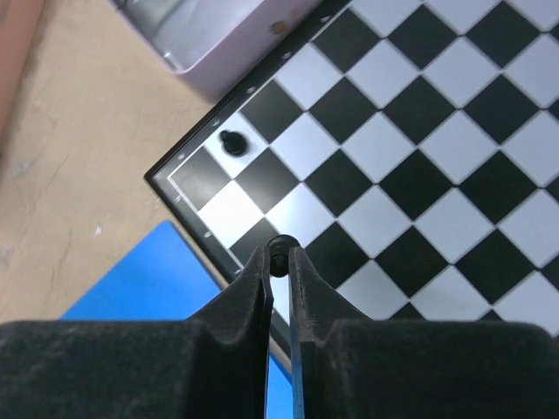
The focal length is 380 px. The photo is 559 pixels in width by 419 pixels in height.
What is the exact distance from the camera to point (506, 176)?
21.1 cm

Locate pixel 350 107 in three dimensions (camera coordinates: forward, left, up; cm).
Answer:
(23.2, -4.3, 6.2)

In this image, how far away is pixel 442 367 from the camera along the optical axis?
0.03m

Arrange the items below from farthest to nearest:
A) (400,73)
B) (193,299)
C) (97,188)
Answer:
(97,188) > (193,299) > (400,73)

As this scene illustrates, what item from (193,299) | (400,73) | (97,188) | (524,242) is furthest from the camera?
(97,188)

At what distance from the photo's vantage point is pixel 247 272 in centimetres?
11.2

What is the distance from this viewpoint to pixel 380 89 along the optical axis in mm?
229

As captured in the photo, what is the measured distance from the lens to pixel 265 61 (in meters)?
0.25

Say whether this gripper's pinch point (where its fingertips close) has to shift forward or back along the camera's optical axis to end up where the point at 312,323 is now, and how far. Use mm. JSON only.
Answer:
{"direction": "back", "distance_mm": 75}

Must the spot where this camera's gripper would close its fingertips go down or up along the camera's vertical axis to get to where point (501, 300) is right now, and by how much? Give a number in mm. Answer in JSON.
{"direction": "down", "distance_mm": 33}

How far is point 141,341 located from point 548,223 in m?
0.23

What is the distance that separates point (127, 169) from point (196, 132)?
0.218ft

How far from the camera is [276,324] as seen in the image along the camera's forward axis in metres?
0.23

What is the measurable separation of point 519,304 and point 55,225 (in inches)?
12.43

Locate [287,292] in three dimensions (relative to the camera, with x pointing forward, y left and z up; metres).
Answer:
(0.232, -0.005, -0.051)

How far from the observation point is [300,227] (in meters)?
0.23

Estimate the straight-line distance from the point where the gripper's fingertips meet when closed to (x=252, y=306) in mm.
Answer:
64

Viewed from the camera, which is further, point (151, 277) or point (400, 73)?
point (151, 277)

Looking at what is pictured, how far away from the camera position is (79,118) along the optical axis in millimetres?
290

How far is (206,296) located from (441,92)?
0.637 feet

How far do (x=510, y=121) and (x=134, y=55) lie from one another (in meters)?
0.26

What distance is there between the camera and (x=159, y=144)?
27.4 centimetres

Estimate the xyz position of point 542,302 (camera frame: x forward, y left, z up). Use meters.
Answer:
(0.202, -0.144, -0.051)

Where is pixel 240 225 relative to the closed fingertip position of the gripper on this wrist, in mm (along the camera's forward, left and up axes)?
(91, 25, 7)

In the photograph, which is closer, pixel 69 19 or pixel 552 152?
pixel 552 152

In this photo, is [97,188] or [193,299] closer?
[193,299]

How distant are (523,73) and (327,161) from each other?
121 millimetres
